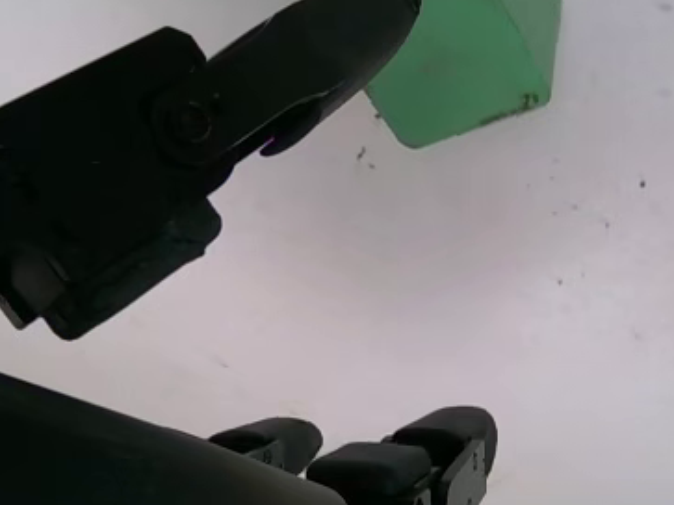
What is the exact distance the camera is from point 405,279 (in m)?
0.364

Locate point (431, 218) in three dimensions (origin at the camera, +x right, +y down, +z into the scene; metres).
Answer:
(0.041, -0.015, 0.326)

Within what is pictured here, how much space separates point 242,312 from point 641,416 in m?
0.230

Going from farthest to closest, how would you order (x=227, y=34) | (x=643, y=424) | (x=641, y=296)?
(x=643, y=424), (x=641, y=296), (x=227, y=34)

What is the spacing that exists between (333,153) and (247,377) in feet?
0.715

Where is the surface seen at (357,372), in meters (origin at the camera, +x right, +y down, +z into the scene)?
(0.012, 0.073, 0.441)

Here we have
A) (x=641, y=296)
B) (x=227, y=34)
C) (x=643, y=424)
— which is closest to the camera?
(x=227, y=34)

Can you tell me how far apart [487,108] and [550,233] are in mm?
112

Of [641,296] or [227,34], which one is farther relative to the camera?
[641,296]

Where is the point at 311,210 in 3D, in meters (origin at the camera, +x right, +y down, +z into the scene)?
(-0.012, -0.019, 0.339)

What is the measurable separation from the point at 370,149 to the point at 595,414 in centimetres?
21.9

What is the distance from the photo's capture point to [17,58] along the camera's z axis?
319mm

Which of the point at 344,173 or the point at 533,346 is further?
the point at 533,346

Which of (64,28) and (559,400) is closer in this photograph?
(64,28)

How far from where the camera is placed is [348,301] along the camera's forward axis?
0.389 metres

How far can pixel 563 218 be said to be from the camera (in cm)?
30.9

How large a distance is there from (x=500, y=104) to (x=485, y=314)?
17.2 centimetres

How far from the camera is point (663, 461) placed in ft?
1.432

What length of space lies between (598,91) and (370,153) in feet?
0.292

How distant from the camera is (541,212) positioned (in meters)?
0.309

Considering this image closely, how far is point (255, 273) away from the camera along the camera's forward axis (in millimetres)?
388

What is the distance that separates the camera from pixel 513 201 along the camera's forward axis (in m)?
0.308

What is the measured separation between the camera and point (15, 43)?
0.313 m
